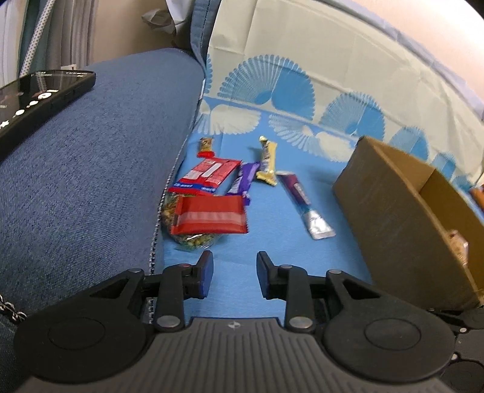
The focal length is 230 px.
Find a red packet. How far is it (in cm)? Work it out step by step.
Pixel: (202, 213)
Edge pixels: (174, 215), (245, 213)
Span in the image = sqrt((245 - 174)^2 + (215 - 213)^2) = 71 px
Actual span ≈ 7.8 cm
Depth = focal length * actual span / span in the image = 230 * 7.8 / 71 = 25.3 cm
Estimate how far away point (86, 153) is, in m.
0.10
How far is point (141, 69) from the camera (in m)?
0.23
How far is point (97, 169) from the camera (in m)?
0.11
